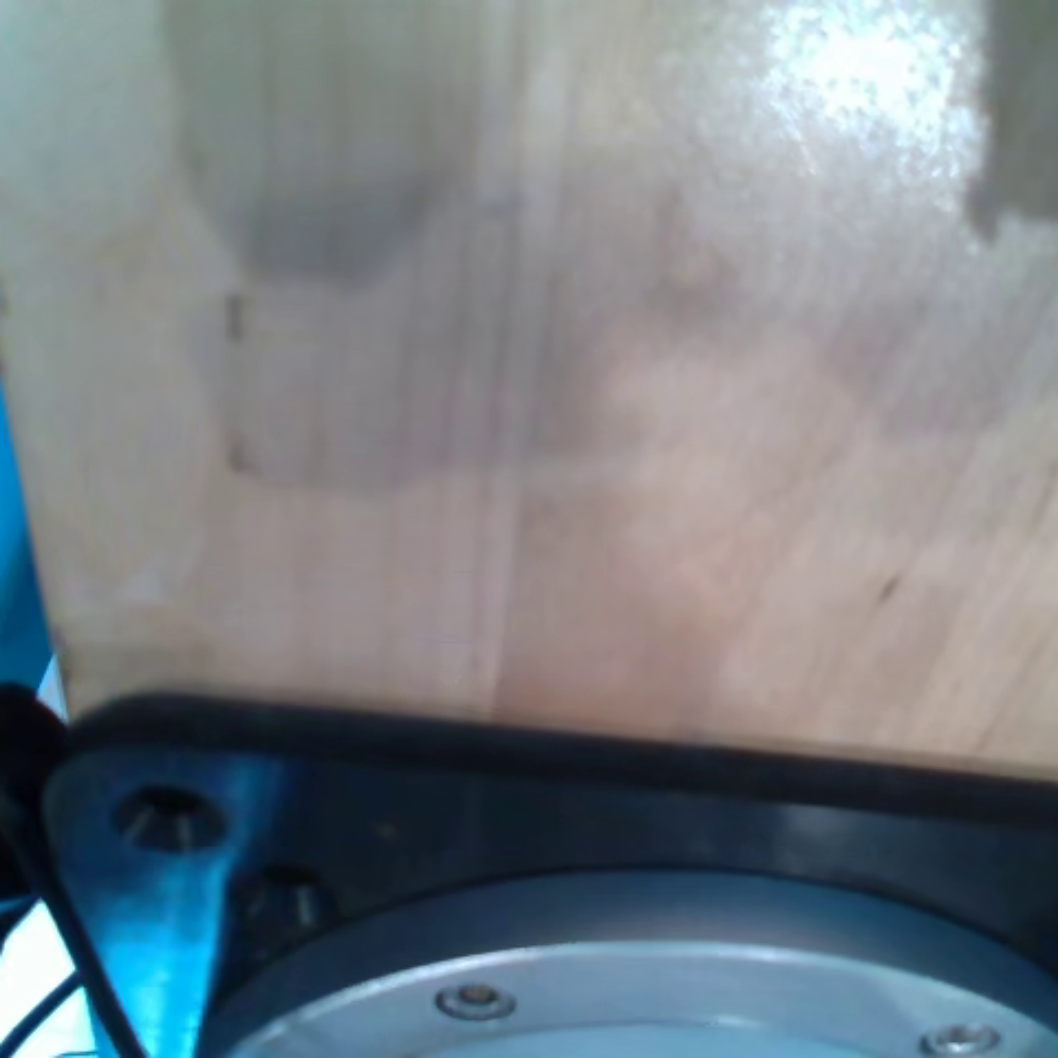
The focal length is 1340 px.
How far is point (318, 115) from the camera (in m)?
0.09
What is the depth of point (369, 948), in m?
0.14
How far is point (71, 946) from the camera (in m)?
0.14
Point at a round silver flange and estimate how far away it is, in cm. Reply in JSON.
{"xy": [644, 964], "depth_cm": 13.8}
